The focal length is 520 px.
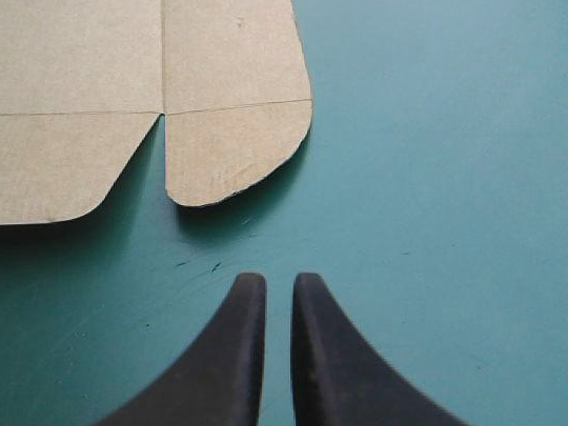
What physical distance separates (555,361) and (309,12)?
0.909 feet

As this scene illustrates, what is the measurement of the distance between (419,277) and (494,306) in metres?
0.038

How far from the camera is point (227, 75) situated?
32.7 cm

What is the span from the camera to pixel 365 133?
0.321 m

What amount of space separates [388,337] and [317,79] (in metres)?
0.176

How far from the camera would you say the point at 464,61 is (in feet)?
1.164

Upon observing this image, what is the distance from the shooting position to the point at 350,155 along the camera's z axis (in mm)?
312

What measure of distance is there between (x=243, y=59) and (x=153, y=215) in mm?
122

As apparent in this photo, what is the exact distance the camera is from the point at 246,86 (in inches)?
12.60

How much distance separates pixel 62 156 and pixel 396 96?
208 mm

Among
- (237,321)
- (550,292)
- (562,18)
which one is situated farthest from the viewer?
(562,18)

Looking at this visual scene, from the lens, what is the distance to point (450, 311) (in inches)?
10.33

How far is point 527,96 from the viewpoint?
33.8 centimetres

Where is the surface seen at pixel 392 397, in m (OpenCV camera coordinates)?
(0.015, 0.025, 0.075)

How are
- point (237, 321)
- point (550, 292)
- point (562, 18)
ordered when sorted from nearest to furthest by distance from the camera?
point (237, 321) < point (550, 292) < point (562, 18)

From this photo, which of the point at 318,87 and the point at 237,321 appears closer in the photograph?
the point at 237,321

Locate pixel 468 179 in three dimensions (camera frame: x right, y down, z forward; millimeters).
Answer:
(107, -20, 303)

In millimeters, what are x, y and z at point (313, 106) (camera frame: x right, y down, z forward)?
(19, -69, 332)

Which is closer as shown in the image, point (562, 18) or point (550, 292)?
point (550, 292)

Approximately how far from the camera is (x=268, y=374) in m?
0.243

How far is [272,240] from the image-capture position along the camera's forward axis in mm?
281

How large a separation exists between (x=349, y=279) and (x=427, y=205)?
2.55 inches

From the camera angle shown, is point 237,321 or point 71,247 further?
point 71,247
